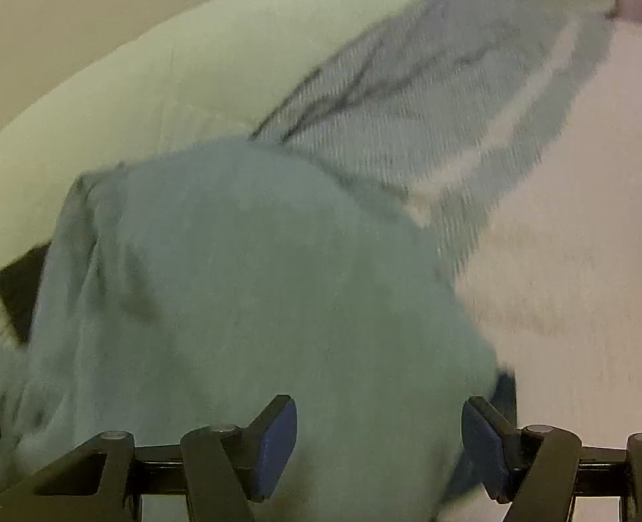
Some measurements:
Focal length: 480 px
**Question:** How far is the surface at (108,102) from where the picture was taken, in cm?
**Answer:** 55.0 centimeters

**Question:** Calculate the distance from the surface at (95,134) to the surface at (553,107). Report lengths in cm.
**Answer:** 59.6 centimeters

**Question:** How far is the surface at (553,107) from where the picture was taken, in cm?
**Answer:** 58.3 centimeters

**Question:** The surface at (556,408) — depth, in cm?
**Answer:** 32.7 centimeters

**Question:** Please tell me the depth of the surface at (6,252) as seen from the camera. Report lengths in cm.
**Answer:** 49.5 centimeters

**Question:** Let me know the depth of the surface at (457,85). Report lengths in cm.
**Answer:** 65.6 centimeters

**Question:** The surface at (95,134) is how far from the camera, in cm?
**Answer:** 54.4 centimeters

